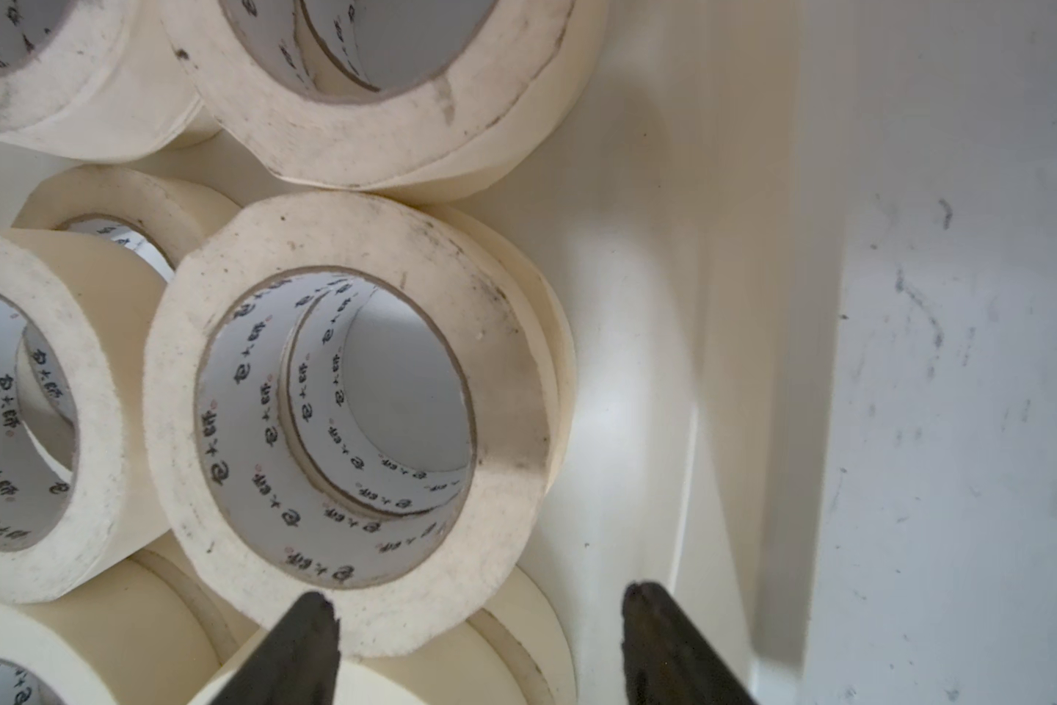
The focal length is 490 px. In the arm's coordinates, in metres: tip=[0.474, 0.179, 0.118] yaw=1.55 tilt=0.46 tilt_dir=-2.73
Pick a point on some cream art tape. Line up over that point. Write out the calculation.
Cream art tape: pixel (7, 2)
Going straight down, the gripper lands at: (492, 554)
Error right in the picture ≈ -0.182 m
Error up in the picture ≈ 0.158 m
Picture right, in the arm's axes = (cos(yaw), sin(yaw)) = (cos(1.55), sin(1.55)) = (0.021, 1.000)
Picture up, in the arm's axes = (-sin(yaw), cos(yaw)) = (-1.000, 0.021)
Move = error right × picture right + error up × picture up = -0.182 × (0.021, 1.000) + 0.158 × (-1.000, 0.021) = (-0.162, -0.179) m
New position = tip + move = (0.474, 0.179) + (-0.162, -0.179) = (0.312, 0.000) m
Distance to move = √((-0.162)² + (-0.179)²) = 0.241 m
Lined up before the move (within 0.02 m)? 0.241 ≥ 0.02, so no
